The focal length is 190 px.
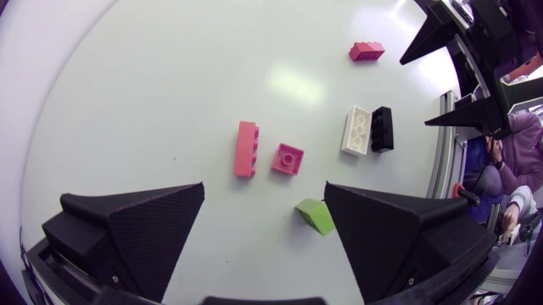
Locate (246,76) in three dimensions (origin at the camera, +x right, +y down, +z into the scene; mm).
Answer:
(-23, -90, 273)

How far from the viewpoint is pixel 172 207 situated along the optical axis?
2.93 inches

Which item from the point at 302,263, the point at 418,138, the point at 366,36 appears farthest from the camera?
the point at 366,36

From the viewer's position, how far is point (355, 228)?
0.073 metres

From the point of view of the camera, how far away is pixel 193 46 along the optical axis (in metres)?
0.284

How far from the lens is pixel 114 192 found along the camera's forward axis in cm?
22.4

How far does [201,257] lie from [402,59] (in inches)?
13.80

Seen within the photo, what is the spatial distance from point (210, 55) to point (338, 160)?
0.817 feet

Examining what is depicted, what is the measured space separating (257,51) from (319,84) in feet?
0.361

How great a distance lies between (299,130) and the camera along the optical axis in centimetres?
25.8

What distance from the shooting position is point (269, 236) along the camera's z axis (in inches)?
8.87

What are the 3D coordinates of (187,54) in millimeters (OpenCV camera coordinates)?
(-122, -137, 279)

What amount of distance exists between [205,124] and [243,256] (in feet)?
0.603

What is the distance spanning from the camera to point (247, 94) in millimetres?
267

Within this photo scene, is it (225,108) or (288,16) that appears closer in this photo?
(225,108)

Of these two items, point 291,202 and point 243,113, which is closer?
point 291,202

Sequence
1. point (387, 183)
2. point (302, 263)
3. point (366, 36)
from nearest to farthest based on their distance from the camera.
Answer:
point (302, 263), point (387, 183), point (366, 36)

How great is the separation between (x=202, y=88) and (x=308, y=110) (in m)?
0.156

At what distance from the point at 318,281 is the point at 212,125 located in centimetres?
27.0

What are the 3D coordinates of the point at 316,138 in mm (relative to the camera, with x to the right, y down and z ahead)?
(75, 1, 257)

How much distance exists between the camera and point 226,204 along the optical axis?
23.3 centimetres

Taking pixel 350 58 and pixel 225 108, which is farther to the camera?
pixel 350 58

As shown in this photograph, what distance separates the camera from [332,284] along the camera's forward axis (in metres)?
0.209
